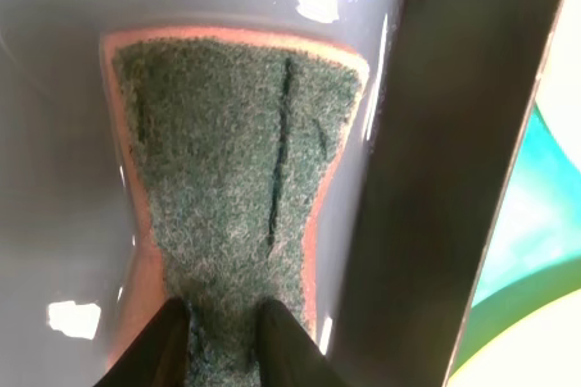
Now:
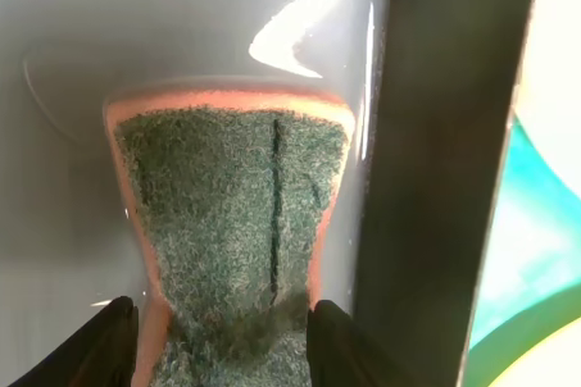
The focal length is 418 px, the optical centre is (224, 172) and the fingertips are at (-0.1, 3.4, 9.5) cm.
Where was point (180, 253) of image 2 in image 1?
[175, 198]
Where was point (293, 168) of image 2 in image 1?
[303, 111]
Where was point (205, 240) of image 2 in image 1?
[204, 184]
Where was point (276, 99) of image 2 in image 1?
[288, 39]
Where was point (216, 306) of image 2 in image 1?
[211, 256]
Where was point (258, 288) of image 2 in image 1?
[255, 239]
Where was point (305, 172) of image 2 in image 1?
[315, 117]
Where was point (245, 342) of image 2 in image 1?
[238, 295]
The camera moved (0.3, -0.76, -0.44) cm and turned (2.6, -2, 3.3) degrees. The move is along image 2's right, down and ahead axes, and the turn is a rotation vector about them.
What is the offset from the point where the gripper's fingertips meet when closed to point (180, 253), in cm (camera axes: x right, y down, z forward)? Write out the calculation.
Same point in image 1: (175, 198)
Lens distortion: small
Corrected for the turn = (175, 198) rotated by (-2.6, 2, -3.3) degrees = (192, 219)
Parallax in y = 219 - 253 = -34 px
Pixels from centre = 219 - 172 = 47 px
Depth = (focal length * move down - pixels from centre * move ahead) / parallax = (418 * (-0.76) - 47 * (-0.44)) / (-34) = (-317.68 - (-20.68)) / (-34) = -297 / (-34) = 8.7 cm
Right of the camera = (x - centre x) * depth / focal length = (180 - 224) * 8.7 / 418 = -0.9 cm
Down from the camera = (y - centre y) * depth / focal length = (253 - 172) * 8.7 / 418 = 1.7 cm
From the fingertips = (right, down, depth) - fingertips = (-0.9, 1.7, 8.7) - (-0.1, 3.4, 9.5) = (-0.8, -1.7, -0.8) cm
Between the fingers? no
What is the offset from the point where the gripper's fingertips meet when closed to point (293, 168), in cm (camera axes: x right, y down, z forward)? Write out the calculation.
Same point in image 1: (303, 111)
Lens distortion: small
Corrected for the turn = (303, 111) rotated by (-2.6, 2, -3.3) degrees = (315, 125)
Parallax in y = 125 - 168 = -43 px
Pixels from centre = 125 - 172 = -47 px
Depth = (focal length * move down - pixels from centre * move ahead) / parallax = (418 * (-0.76) - (-47) * (-0.44)) / (-43) = (-317.68 - 20.68) / (-43) = -338.36 / (-43) = 7.9 cm
Right of the camera = (x - centre x) * depth / focal length = (293 - 224) * 7.9 / 418 = 1.3 cm
Down from the camera = (y - centre y) * depth / focal length = (168 - 172) * 7.9 / 418 = -0.1 cm
From the fingertips = (right, down, depth) - fingertips = (1.3, -0.1, 7.9) - (-0.1, 3.4, 9.5) = (1.4, -3.5, -1.6) cm
Between the fingers? no
